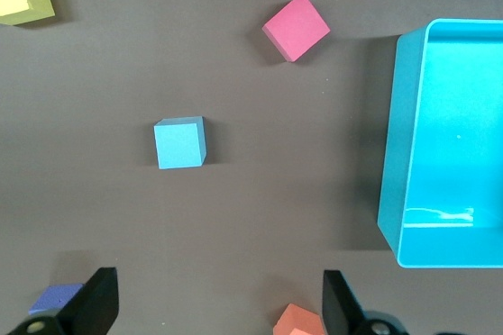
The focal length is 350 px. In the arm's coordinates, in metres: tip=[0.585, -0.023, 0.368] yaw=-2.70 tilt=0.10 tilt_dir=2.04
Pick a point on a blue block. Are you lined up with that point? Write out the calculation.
Blue block: at (181, 144)
Going straight down, the gripper lands at: (235, 136)
Error right in the image ≈ -0.070 m
Error up in the image ≈ 0.003 m
Image right, in the arm's axes = (cos(yaw), sin(yaw)) = (cos(-2.70), sin(-2.70)) = (-0.904, -0.427)
Image up, in the arm's axes = (-sin(yaw), cos(yaw)) = (0.427, -0.904)
Move = error right * image right + error up * image up = -0.070 * (-0.904, -0.427) + 0.003 * (0.427, -0.904) = (0.065, 0.027) m
Target = tip + move = (0.585, -0.023) + (0.065, 0.027) = (0.650, 0.004) m
Length of the move = sqrt(0.065^2 + 0.027^2) = 0.070 m
Lined up (within 0.02 m)? 0.070 >= 0.02, so no
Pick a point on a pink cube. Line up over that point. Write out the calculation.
Pink cube: at (297, 27)
Going straight down, the gripper lands at: (235, 136)
Error right in the image ≈ 0.080 m
Error up in the image ≈ 0.149 m
Image right, in the arm's axes = (cos(yaw), sin(yaw)) = (cos(-2.70), sin(-2.70)) = (-0.904, -0.427)
Image up, in the arm's axes = (-sin(yaw), cos(yaw)) = (0.427, -0.904)
Move = error right * image right + error up * image up = 0.080 * (-0.904, -0.427) + 0.149 * (0.427, -0.904) = (-0.009, -0.169) m
Target = tip + move = (0.585, -0.023) + (-0.009, -0.169) = (0.576, -0.192) m
Length of the move = sqrt((-0.009)^2 + (-0.169)^2) = 0.169 m
Lined up before moving (within 0.02 m)? 0.169 >= 0.02, so no
